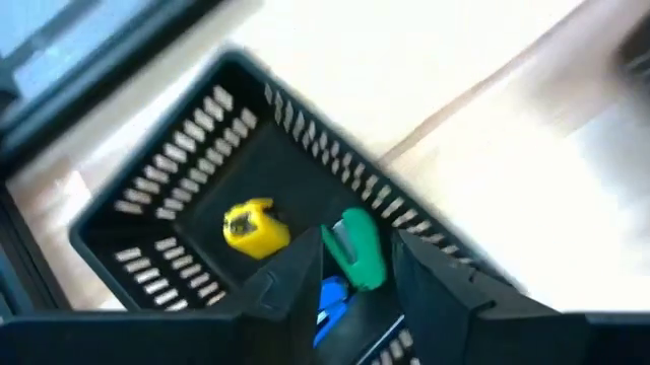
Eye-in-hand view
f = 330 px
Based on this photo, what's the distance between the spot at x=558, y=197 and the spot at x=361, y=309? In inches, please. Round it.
Roughly 5 in in a straight line.
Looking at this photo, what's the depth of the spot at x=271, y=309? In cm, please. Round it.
6 cm, roughly.
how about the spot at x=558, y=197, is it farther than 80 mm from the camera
Yep
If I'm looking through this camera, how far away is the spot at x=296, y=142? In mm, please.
About 179 mm from the camera.
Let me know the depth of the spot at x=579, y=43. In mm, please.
Looks like 171 mm.
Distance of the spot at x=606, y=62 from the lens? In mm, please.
Maybe 168 mm.
